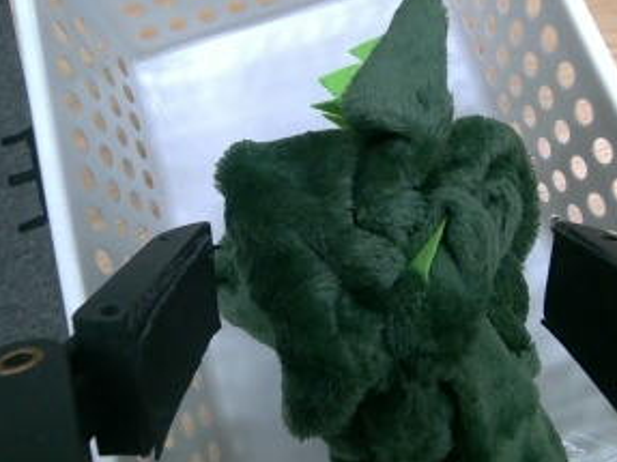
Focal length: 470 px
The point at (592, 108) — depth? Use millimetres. About 140mm.
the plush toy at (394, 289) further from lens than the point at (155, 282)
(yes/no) Yes.
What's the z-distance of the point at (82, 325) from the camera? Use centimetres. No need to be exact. About 7cm.
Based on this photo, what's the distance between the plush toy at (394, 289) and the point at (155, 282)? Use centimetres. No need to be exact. About 6cm.
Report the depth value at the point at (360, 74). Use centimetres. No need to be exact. About 14cm.
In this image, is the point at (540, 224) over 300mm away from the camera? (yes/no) No.
